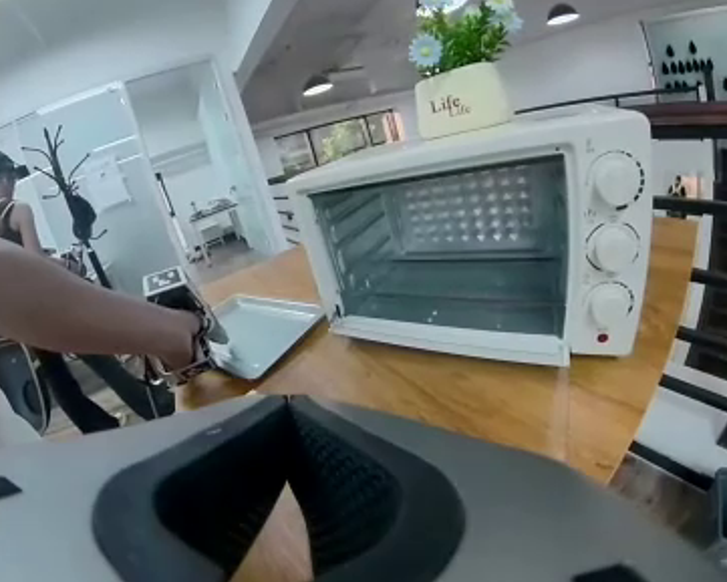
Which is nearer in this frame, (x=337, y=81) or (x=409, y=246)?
(x=409, y=246)

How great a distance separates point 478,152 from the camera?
28.4 centimetres

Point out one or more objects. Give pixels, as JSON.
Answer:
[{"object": "oven", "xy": [478, 238]}]

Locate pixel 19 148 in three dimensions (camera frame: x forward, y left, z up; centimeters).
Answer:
(139.8, 299.0, 118.7)

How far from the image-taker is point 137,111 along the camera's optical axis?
2275 millimetres

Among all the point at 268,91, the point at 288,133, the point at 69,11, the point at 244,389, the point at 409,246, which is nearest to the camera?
the point at 244,389

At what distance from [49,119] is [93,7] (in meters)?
1.142

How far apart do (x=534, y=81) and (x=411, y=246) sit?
5401 mm

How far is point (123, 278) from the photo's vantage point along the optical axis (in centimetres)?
231.5

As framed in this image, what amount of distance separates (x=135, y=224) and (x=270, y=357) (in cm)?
272.8

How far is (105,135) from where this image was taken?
1.885 metres

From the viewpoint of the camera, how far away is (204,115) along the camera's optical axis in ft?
9.133

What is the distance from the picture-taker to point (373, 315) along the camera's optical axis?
50.6 centimetres

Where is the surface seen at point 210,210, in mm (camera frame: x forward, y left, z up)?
(3586, 2025, 1058)

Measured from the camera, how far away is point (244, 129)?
8.456ft

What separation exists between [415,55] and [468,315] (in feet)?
1.149

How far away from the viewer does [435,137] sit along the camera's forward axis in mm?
370

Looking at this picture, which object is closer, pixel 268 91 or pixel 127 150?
pixel 127 150
